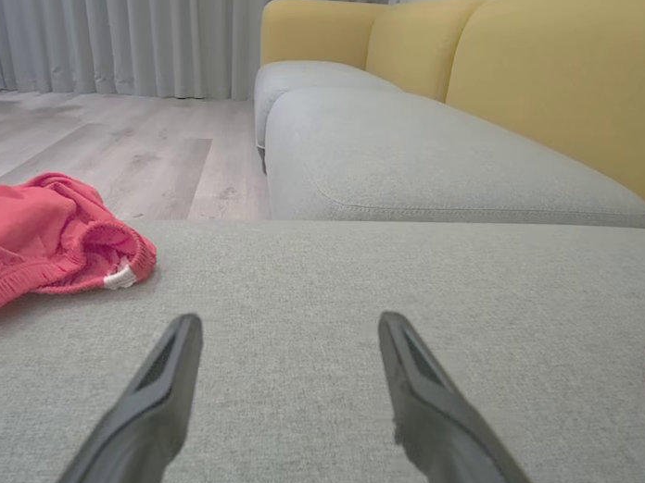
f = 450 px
Question: Okay, the surface at (403,368) versus the surface at (117,324): which one's closer to the camera?
A) the surface at (403,368) B) the surface at (117,324)
Answer: A

Question: Okay, the surface at (528,408) versus the surface at (582,27): which one's closer to the camera?
A) the surface at (528,408) B) the surface at (582,27)
Answer: A

Question: Okay, the surface at (569,85) versus the surface at (82,230): which one's closer to the camera?
A) the surface at (569,85) B) the surface at (82,230)
Answer: B

Question: dist the surface at (569,85) to the surface at (403,368)?
A) 36cm B) 115cm C) 64cm
Answer: B

Question: Report the depth value at the surface at (547,376).
A) 2cm B) 11cm C) 25cm D) 5cm
Answer: C

